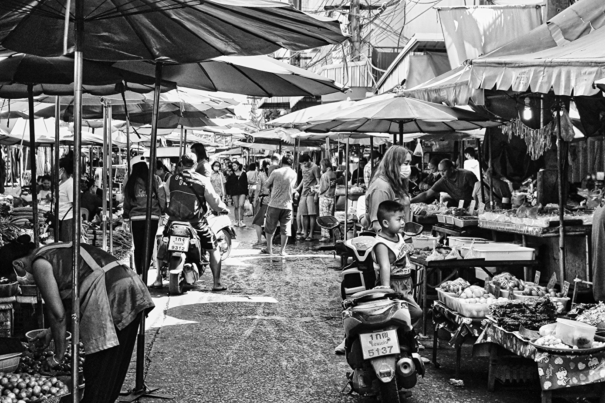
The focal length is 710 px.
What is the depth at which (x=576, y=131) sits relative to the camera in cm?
1223

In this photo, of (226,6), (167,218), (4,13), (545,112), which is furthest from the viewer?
(167,218)

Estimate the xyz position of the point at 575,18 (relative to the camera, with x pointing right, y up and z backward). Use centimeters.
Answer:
(269, 181, -701)

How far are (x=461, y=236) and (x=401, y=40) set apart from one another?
66.8 feet

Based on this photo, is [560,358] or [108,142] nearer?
[560,358]

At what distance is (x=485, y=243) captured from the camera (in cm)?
919

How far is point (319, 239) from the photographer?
1987 cm

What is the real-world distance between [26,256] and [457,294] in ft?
15.0

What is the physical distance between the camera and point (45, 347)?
470cm

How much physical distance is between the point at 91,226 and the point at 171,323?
360 centimetres

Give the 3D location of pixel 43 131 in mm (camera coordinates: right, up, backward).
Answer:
(-6009, 1631, -16212)

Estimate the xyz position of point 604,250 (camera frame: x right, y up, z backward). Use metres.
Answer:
(3.00, -0.48, -7.09)

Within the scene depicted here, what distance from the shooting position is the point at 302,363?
7.55m

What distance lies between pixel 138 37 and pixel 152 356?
12.5 feet

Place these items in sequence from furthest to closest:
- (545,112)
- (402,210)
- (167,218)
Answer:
(167,218) → (545,112) → (402,210)

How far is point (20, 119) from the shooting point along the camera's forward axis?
16.5 m

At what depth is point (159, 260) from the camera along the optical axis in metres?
11.9

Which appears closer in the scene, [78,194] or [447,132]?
[78,194]

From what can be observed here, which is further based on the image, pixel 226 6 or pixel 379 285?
pixel 379 285

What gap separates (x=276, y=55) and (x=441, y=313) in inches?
1763

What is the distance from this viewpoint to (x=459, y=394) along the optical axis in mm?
6570

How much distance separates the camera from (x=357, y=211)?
13.9 m

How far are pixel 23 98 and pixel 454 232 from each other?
675 cm
